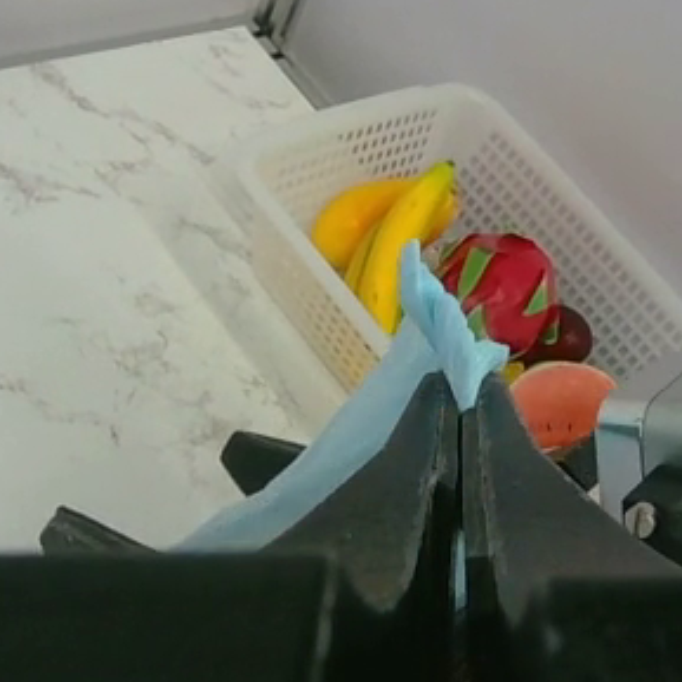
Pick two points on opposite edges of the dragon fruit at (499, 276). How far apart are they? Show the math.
Real size ≈ 9.0 cm
Edge pixels: (473, 235), (541, 340)
Size in pixels = √((541 - 473)² + (340 - 235)²) = 125 px
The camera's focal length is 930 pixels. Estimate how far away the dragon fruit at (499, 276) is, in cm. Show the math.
Depth = focal length × real size / size in pixels = 930 × 9.0 / 125 = 67.0 cm
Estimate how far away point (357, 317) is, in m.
0.552
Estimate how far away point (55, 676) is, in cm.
3.1
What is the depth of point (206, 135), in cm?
73.2
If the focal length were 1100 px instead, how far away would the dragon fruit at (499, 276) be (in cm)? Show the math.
Depth = focal length × real size / size in pixels = 1100 × 9.0 / 125 = 79.2 cm
